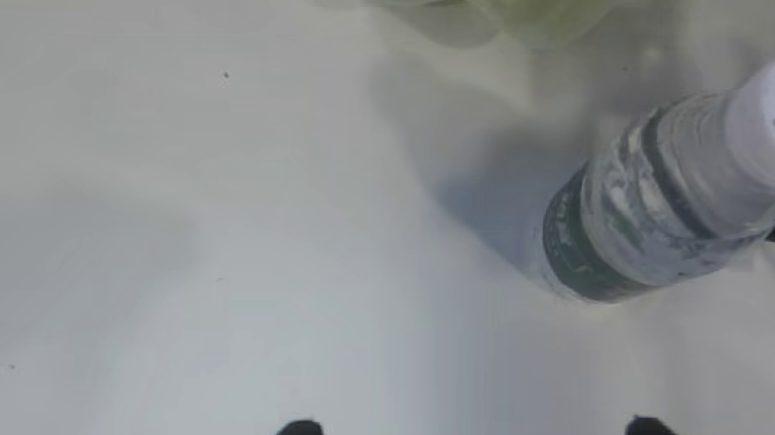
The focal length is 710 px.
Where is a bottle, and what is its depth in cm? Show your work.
Position in the image: (702, 176)
Edges: (656, 108), (751, 244)
Apparent size = √((751 - 656)² + (244 - 108)²) = 166 px
True size ≈ 5.2 cm
Distance = focal length × true size / apparent size = 710 × 5.2 / 166 = 22.2 cm
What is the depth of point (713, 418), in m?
0.345
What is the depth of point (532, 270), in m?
0.339
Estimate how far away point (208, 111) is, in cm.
33.0
